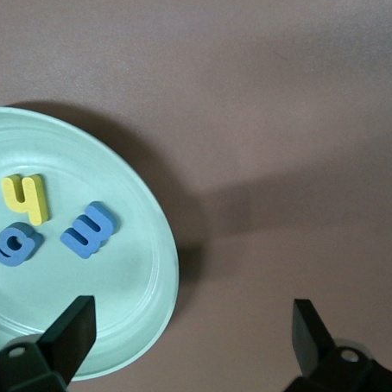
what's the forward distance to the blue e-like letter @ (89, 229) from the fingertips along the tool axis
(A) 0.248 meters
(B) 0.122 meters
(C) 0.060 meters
(C) 0.060 meters
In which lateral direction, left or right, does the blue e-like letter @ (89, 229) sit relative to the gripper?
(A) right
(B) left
(B) left
